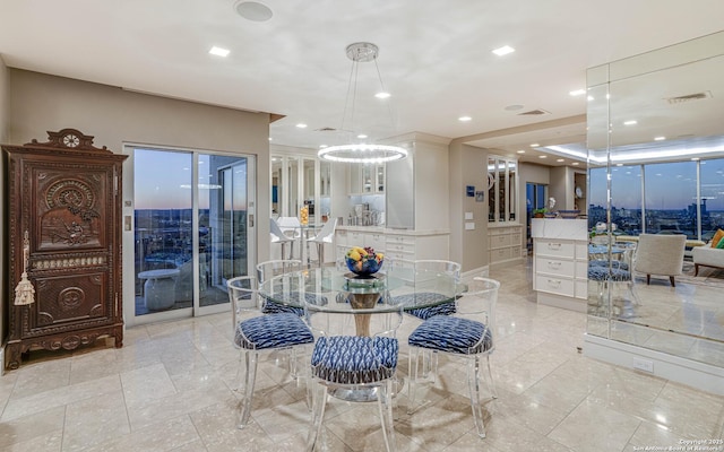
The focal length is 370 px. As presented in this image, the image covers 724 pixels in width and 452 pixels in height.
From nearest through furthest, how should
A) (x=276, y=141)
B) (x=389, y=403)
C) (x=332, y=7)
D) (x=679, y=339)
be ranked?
(x=389, y=403) → (x=332, y=7) → (x=679, y=339) → (x=276, y=141)

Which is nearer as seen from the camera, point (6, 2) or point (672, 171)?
point (6, 2)

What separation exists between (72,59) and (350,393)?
361 cm

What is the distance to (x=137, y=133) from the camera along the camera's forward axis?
406 centimetres

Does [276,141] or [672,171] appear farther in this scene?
[276,141]

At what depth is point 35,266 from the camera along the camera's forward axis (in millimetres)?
3139

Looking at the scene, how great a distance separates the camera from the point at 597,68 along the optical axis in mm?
3418

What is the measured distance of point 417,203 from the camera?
6.56 meters

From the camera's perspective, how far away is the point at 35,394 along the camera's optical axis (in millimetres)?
2648

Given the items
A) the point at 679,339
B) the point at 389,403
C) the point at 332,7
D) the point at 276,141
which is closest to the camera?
the point at 389,403

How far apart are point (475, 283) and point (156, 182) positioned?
5053mm

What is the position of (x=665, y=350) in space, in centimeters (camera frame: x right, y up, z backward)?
(247, -102, -302)

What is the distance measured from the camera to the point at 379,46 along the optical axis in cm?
296

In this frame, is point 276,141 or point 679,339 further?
point 276,141

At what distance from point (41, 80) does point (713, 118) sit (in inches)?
236

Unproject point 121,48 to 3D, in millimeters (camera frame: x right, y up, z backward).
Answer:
(-1936, 1435, -2986)

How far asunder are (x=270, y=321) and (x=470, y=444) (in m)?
1.49

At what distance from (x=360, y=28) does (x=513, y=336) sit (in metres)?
3.22

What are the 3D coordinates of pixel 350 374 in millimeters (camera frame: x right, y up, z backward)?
(-63, -783, -1952)

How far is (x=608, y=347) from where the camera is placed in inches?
130

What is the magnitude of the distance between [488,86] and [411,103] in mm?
967

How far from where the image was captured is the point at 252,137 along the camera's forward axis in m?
4.87

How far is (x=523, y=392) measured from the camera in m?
2.66
